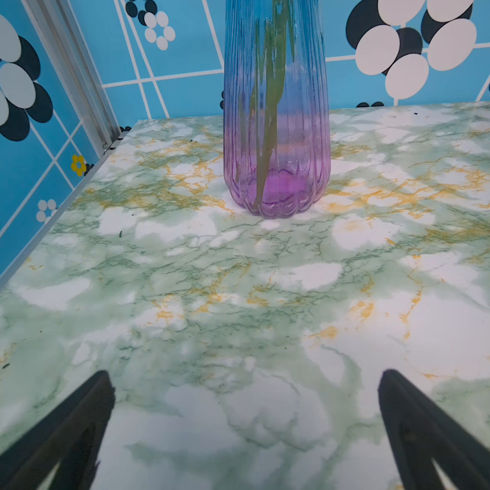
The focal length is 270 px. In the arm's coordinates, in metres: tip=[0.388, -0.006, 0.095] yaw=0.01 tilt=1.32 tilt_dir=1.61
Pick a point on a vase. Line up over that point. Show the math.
Vase: at (277, 142)
Spot straight below the gripper: (254, 449)
Offset right in the image ≈ 0.031 m
Offset up in the image ≈ 0.181 m
Image right, in the arm's axes = (cos(yaw), sin(yaw)) = (cos(0.01), sin(0.01)) = (1.000, 0.010)
Image up, in the arm's axes = (-sin(yaw), cos(yaw)) = (-0.010, 1.000)
Move = offset right × image right + offset up × image up = 0.031 × (1.000, 0.010) + 0.181 × (-0.010, 1.000) = (0.029, 0.181) m
Target = tip + move = (0.388, -0.006) + (0.029, 0.181) = (0.417, 0.175) m
Distance to move = √(0.029² + 0.181²) = 0.183 m
Already lined up (within 0.02 m)? 0.183 ≥ 0.02, so no
